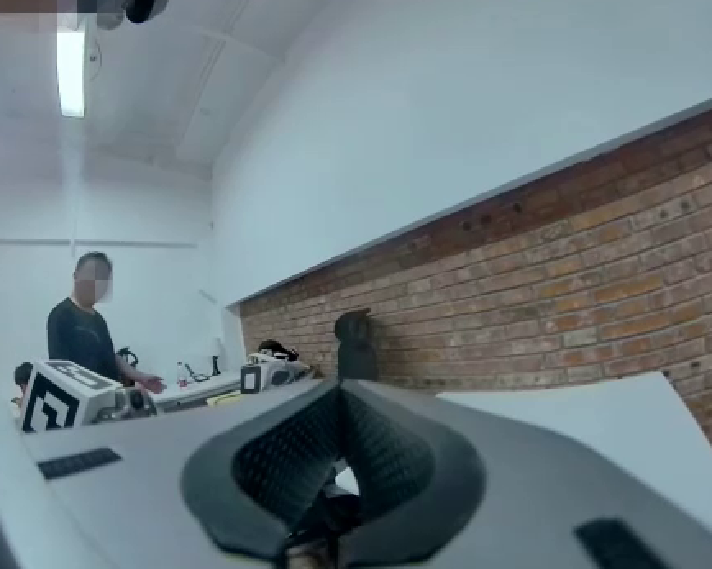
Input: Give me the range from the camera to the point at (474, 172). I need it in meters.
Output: I'd say 0.70 meters.
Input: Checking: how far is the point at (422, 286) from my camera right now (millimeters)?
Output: Roughly 1010 millimeters from the viewpoint.
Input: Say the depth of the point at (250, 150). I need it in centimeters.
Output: It's roughly 175 centimeters from the lens.
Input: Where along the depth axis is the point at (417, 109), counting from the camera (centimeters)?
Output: 80 centimeters or so.
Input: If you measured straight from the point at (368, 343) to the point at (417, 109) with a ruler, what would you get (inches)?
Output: Approximately 39 inches.
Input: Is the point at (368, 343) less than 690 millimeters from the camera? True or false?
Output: False.
